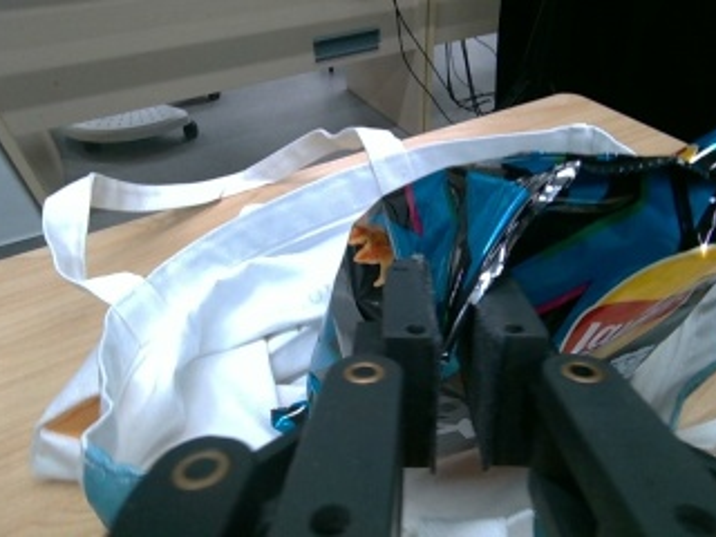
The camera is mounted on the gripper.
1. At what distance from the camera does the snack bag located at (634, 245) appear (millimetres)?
109 mm.
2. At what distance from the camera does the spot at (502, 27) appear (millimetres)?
1343 mm.
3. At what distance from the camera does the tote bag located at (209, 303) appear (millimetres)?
279 mm.
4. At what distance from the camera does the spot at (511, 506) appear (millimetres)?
213 mm.
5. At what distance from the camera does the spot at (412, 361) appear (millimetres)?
79 mm.
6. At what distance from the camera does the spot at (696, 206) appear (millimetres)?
104 mm.
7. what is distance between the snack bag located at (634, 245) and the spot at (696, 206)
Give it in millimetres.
15 mm.
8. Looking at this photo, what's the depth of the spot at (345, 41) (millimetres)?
1401 mm.
